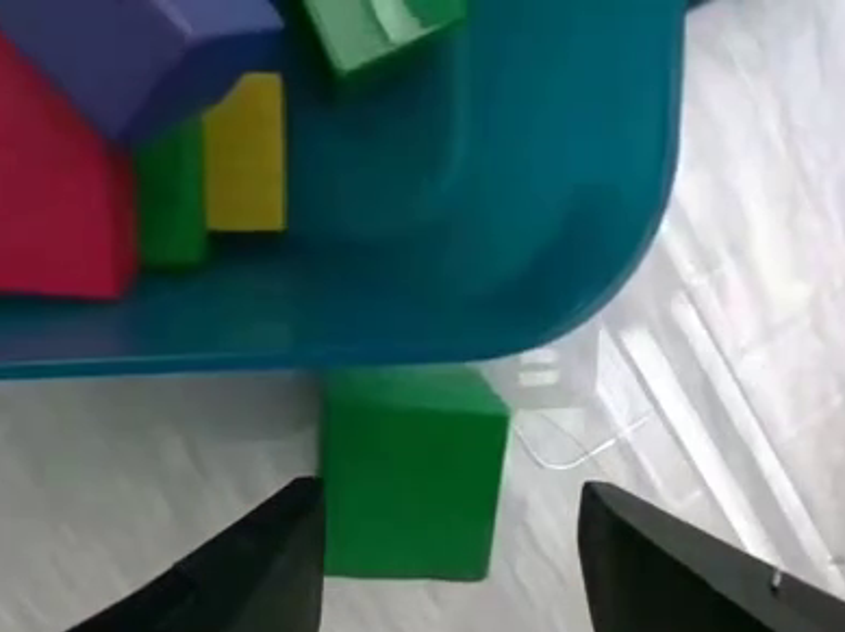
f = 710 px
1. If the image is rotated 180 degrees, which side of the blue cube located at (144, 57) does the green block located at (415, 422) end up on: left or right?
Left
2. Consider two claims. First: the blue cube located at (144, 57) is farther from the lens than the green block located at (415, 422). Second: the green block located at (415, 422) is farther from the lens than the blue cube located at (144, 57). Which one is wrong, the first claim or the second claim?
The first claim
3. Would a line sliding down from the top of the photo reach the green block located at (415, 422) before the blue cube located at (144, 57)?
No
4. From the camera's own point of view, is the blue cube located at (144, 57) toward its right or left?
Left
